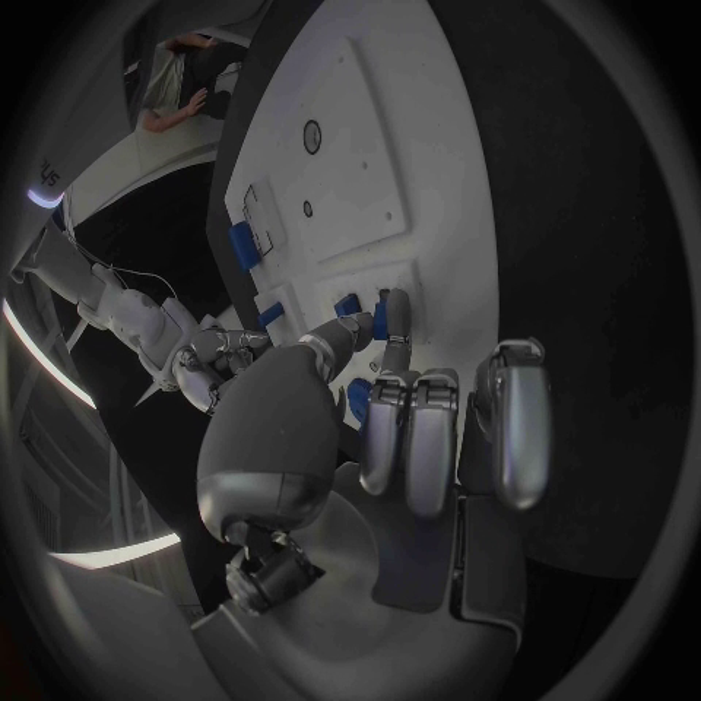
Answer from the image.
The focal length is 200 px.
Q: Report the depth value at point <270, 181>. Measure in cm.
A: 18.2 cm
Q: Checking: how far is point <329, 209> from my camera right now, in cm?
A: 14.1 cm
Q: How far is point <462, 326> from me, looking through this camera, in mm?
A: 120 mm
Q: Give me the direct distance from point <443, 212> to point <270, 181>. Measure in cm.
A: 19.1 cm
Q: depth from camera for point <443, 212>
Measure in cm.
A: 9.6 cm
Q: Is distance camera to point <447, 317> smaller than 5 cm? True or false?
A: false
